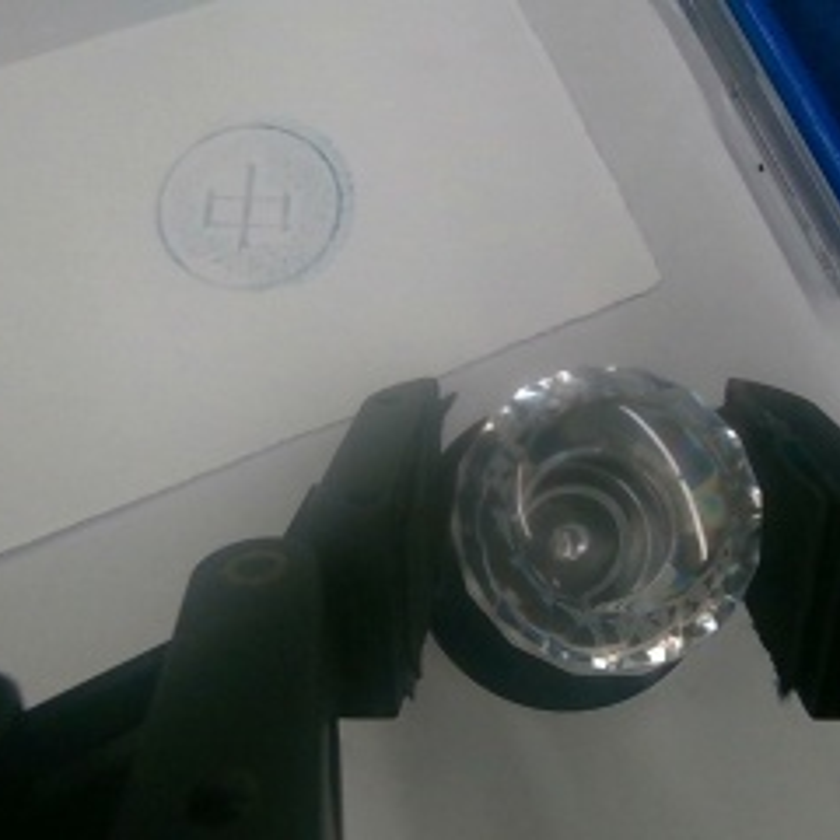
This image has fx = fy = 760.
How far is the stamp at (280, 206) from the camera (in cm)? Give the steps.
True span ≈ 4.1 cm
Edges: (159, 206), (351, 206)
Apparent span = 351 - 159 = 192 px
Depth = focal length * true span / apparent span = 760 * 4.1 / 192 = 16.2 cm
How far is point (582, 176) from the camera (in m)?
0.170
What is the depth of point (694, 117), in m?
0.176
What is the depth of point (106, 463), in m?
0.148
